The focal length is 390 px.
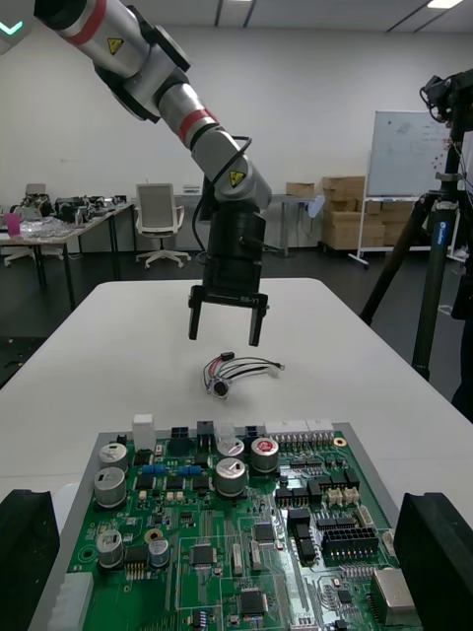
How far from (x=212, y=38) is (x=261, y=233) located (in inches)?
184.64

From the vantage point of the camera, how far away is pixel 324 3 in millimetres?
3818

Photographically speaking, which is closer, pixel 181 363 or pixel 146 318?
pixel 181 363

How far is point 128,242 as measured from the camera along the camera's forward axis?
191.96 inches

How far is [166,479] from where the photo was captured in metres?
0.24

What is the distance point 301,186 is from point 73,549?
496.4 cm

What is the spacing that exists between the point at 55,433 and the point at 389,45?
552.7cm

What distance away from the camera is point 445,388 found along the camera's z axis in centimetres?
207.0

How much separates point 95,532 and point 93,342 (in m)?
0.64

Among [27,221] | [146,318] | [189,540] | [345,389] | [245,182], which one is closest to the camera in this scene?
[189,540]

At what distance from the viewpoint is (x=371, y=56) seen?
4.45m

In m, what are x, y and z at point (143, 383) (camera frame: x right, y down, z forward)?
(-0.146, 0.111, 0.648)

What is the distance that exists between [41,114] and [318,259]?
364.7 cm

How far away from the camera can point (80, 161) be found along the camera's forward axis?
448.9cm

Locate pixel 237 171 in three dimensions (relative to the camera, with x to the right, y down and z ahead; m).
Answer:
(0.010, -0.206, 0.549)

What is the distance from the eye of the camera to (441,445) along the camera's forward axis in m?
0.50

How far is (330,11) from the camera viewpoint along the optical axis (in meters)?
3.96

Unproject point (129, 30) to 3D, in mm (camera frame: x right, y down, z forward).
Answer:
(-152, -430, 574)

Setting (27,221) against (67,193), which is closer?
(27,221)

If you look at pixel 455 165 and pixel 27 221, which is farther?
pixel 27 221

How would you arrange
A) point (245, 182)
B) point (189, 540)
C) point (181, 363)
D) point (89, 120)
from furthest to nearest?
point (89, 120) > point (181, 363) > point (245, 182) > point (189, 540)

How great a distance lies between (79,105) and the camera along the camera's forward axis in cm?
432.7

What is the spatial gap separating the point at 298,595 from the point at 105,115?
5.06m
